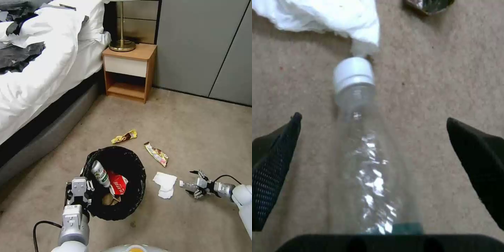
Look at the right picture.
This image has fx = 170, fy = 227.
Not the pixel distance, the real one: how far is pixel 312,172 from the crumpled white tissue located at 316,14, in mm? Around 103 mm.
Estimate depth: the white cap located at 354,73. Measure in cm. Its depth is about 14.5 cm.
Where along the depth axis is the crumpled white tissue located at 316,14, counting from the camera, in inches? 5.7 in.
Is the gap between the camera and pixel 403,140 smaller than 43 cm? Yep
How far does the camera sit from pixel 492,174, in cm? 8.7 cm or so.
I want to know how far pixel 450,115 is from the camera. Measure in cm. Roughly 22.7 cm from the viewpoint.
